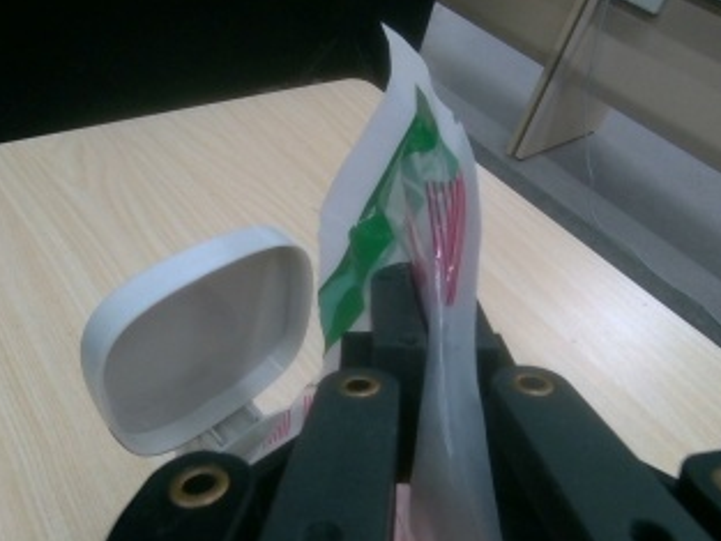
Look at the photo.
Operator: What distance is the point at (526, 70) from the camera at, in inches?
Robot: Along the camera's viewing axis, the point at (526, 70) is 93.1 inches out.
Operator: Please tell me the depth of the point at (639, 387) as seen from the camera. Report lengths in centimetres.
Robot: From the lens, the point at (639, 387) is about 37.1 centimetres away.
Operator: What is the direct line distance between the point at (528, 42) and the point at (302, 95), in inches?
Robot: The distance of the point at (528, 42) from the point at (302, 95) is about 54.8 inches.
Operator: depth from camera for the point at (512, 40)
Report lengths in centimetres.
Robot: The point at (512, 40) lies at roughly 170.9 centimetres from the camera.
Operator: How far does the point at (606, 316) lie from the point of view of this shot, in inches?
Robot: From the lens, the point at (606, 316) is about 16.5 inches away.
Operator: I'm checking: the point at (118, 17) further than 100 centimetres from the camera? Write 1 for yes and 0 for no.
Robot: 0
